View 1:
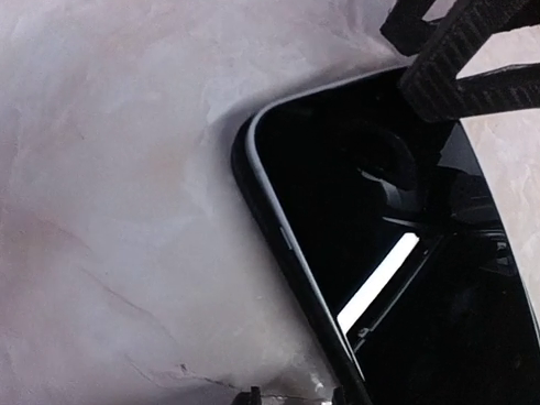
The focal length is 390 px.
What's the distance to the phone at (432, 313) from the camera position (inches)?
4.3 inches
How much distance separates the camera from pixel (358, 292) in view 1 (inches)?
4.2 inches
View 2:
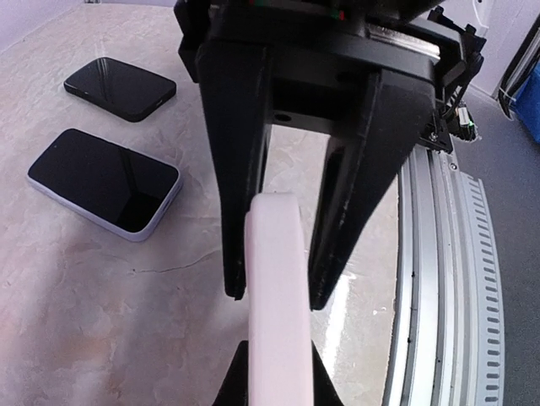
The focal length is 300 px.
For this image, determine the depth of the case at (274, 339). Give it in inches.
2.2 inches
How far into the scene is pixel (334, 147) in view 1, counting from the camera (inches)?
4.5 inches
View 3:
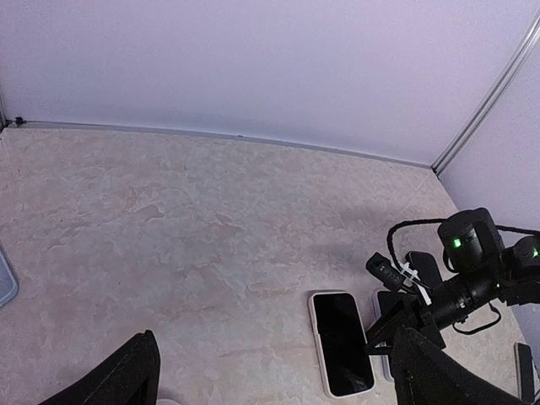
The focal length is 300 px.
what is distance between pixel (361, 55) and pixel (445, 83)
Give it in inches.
10.7 inches
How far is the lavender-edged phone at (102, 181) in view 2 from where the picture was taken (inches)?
8.8 inches
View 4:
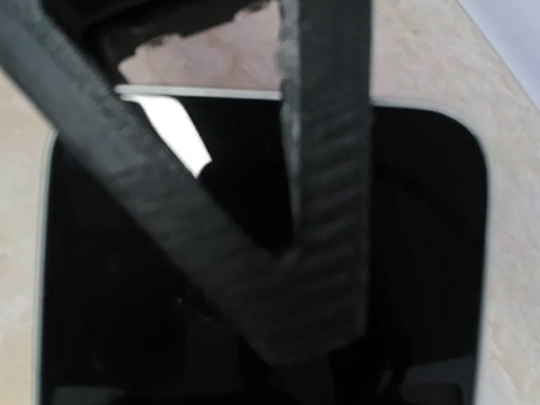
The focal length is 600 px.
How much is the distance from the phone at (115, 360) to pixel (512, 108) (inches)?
19.2 inches
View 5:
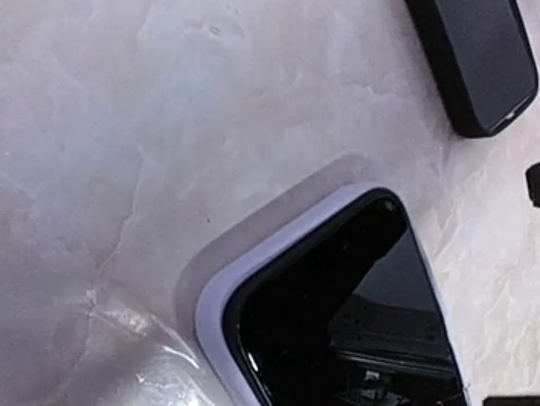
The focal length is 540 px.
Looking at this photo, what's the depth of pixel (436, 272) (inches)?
7.5 inches
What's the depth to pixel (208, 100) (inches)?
5.4 inches
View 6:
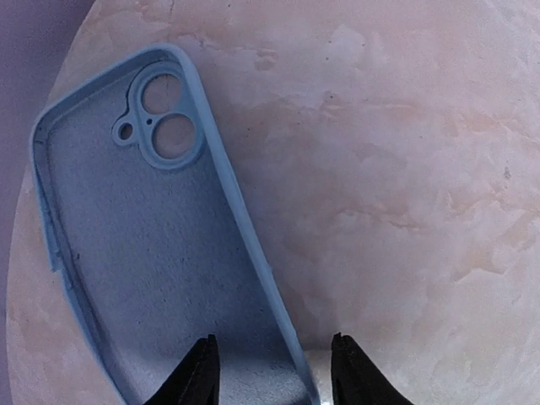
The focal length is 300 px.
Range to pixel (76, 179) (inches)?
3.9 inches
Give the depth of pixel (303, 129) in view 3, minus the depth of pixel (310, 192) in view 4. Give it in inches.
22.5 inches
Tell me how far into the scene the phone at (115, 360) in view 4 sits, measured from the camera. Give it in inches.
3.4 inches
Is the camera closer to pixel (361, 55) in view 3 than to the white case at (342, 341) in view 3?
nope
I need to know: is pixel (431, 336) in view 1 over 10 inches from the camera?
nope
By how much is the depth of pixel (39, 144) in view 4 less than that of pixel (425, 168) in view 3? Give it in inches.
22.2 inches
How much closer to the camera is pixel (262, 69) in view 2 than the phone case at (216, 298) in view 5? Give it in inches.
2.3 inches
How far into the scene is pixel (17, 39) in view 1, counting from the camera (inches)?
4.2 inches
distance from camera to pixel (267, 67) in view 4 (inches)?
15.4 inches
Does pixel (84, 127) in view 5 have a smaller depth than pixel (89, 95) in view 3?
yep
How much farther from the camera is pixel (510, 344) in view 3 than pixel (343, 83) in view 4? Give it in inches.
15.2 inches
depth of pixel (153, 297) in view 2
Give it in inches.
7.5 inches
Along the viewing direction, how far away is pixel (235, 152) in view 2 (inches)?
3.2 inches
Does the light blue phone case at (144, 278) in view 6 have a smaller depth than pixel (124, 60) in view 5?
yep
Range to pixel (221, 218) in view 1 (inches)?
4.3 inches
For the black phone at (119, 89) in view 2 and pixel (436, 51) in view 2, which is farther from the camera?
the black phone at (119, 89) in view 2
